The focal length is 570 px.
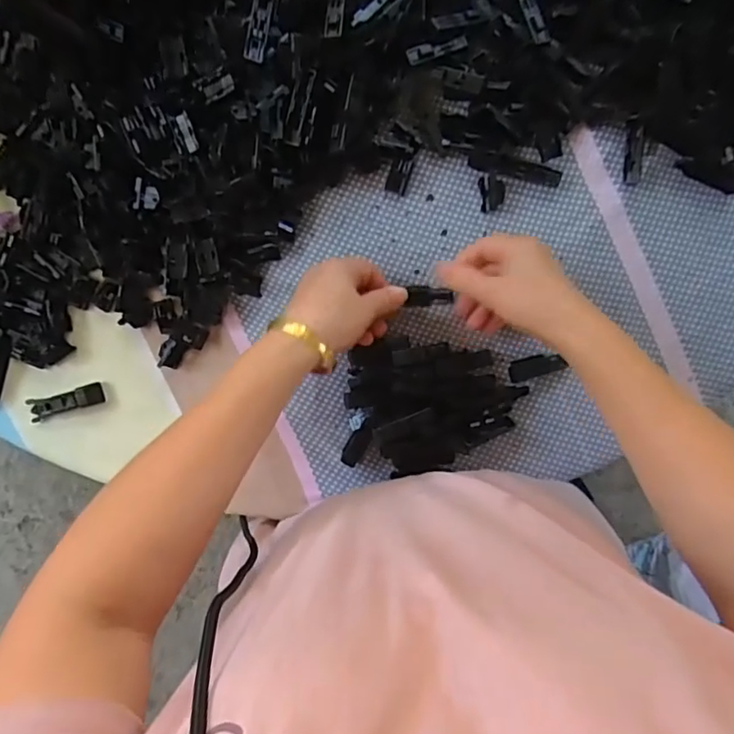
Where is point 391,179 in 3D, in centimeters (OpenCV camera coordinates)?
(2.0, -15.2, 46.5)

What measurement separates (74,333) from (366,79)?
1.046 feet

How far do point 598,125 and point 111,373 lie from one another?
0.454 meters

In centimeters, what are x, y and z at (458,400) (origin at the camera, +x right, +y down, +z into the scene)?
(7.2, 2.7, 44.9)

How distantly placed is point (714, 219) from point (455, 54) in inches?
9.85

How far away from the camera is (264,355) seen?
0.361 metres

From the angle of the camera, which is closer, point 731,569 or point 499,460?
point 731,569

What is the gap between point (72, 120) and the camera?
0.451m

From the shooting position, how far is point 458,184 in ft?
1.530

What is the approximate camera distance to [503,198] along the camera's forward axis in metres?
0.467

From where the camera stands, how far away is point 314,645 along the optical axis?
219 mm

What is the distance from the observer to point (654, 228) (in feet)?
1.534

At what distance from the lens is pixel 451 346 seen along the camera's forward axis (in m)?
0.479

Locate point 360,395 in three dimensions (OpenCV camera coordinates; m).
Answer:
(-0.006, 0.023, 0.470)

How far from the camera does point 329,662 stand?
0.208m

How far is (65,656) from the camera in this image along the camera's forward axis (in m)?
0.266

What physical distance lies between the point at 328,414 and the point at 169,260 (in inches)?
7.13

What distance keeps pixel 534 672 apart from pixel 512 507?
14.4 centimetres

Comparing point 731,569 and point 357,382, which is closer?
point 731,569

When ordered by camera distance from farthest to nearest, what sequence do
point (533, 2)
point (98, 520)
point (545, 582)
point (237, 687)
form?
point (533, 2) → point (98, 520) → point (545, 582) → point (237, 687)

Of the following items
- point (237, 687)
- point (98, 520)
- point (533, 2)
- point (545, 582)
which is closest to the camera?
point (237, 687)

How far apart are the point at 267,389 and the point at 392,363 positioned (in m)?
0.128

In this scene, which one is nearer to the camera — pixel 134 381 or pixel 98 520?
pixel 98 520
